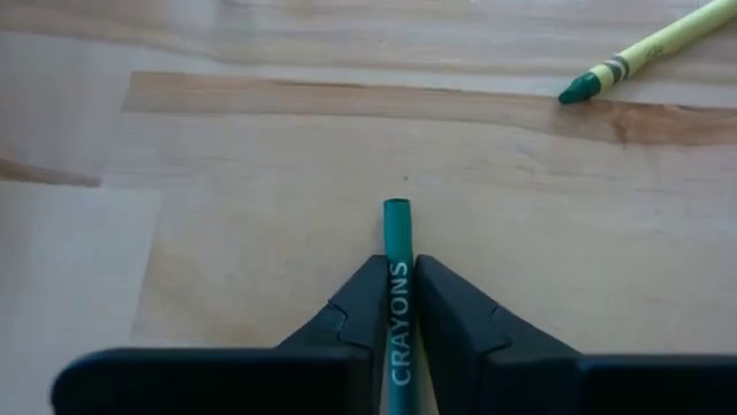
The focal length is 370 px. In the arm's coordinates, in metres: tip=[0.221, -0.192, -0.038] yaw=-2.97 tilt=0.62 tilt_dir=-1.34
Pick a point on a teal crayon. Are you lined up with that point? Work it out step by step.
Teal crayon: at (397, 232)
Spot straight below the gripper: (405, 275)
Offset right in the image: about -0.003 m
Offset up in the image: about 0.006 m
Image right, in the arm's axes = (cos(yaw), sin(yaw)) = (cos(-2.97), sin(-2.97)) = (-0.985, -0.171)
Image up, in the arm's axes = (-sin(yaw), cos(yaw)) = (0.171, -0.985)
Move = offset right * image right + offset up * image up = -0.003 * (-0.985, -0.171) + 0.006 * (0.171, -0.985) = (0.004, -0.005) m
Target = tip + move = (0.221, -0.192) + (0.004, -0.005) = (0.225, -0.197) m
Length of the move = sqrt(0.004^2 + (-0.005)^2) = 0.006 m
Lined up (within 0.02 m)? 0.006 < 0.02, so yes
